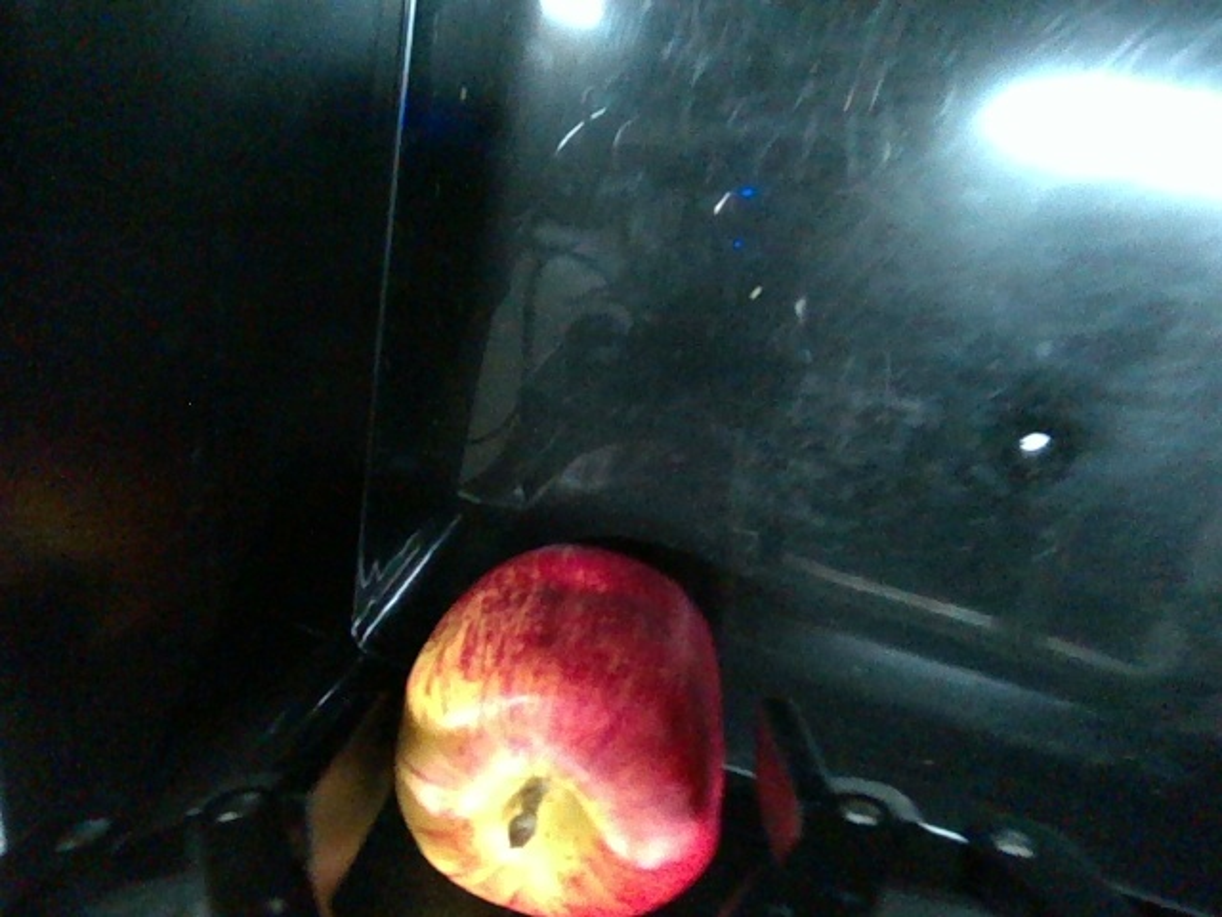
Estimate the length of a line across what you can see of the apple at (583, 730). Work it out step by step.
Actual size ≈ 6.4 cm
Edges: (401, 730), (722, 730)
Size in the image = 722 − 401 = 321 px
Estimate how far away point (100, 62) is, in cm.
9.1
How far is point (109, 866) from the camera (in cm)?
9.7
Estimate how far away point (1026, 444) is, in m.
0.16
